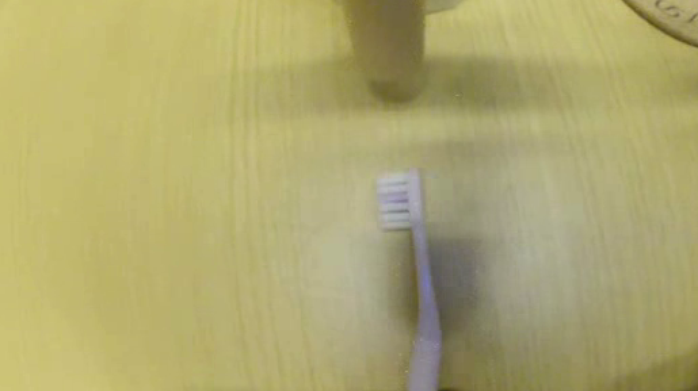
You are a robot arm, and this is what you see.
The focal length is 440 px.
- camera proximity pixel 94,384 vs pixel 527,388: pixel 527,388
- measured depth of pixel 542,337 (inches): 4.9
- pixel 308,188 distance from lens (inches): 5.7
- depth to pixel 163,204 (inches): 6.0
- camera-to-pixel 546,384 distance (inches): 4.7
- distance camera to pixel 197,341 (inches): 5.5
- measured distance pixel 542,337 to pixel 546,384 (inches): 0.8
